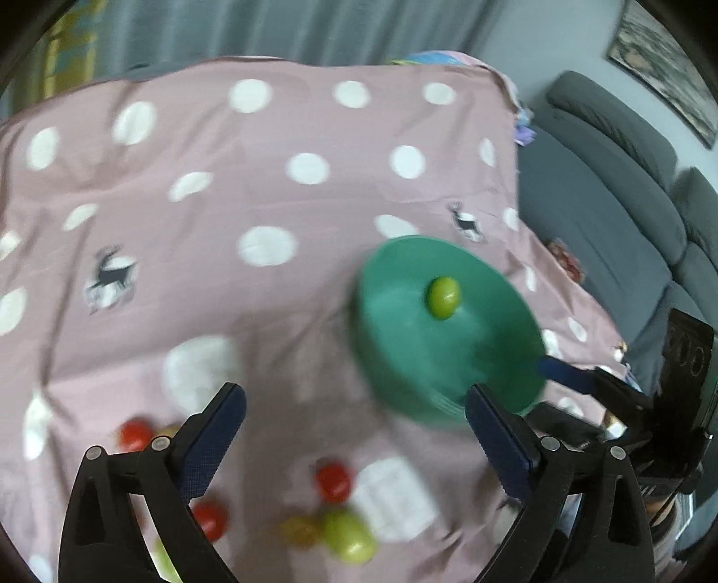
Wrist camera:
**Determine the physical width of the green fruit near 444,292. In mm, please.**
Maybe 41 mm.

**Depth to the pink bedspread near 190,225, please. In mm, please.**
The camera is 295 mm from the pink bedspread near 190,225.

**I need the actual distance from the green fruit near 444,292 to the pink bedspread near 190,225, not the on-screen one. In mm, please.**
Roughly 322 mm.

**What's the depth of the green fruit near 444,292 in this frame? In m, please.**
I'd say 0.30 m.

